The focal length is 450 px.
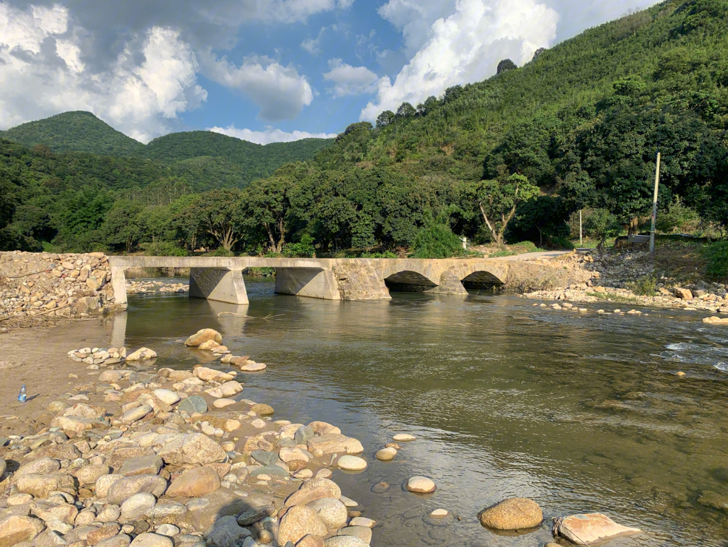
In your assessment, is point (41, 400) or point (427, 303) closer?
point (41, 400)

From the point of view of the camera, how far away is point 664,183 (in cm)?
3512

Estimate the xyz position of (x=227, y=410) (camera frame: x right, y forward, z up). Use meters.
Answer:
(-2.93, 9.62, -2.94)

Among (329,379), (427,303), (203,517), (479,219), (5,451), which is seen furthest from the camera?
(479,219)

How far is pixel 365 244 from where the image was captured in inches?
1759

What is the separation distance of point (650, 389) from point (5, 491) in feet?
43.7

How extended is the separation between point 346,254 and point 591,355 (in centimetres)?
3628

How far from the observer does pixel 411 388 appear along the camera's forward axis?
38.8 feet

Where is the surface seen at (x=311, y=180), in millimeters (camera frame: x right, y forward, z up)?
(-6808, 57481, 12008)

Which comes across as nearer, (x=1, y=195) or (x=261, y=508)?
(x=261, y=508)

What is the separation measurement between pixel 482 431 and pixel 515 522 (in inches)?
128

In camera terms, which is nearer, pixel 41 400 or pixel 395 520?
pixel 395 520

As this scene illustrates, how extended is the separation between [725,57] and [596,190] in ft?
134

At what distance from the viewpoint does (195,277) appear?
33.1m

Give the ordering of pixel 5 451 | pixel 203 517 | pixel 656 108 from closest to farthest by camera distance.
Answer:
pixel 203 517
pixel 5 451
pixel 656 108

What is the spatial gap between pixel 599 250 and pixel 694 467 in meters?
33.5

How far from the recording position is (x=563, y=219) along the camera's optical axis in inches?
2081

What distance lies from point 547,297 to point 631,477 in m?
26.5

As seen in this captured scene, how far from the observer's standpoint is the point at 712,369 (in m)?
13.3

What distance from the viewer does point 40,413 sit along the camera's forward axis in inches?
352

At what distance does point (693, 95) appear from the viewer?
47.8m

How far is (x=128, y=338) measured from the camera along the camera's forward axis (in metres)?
18.1

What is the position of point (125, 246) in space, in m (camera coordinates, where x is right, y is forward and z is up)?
(-39.33, 73.56, 4.46)
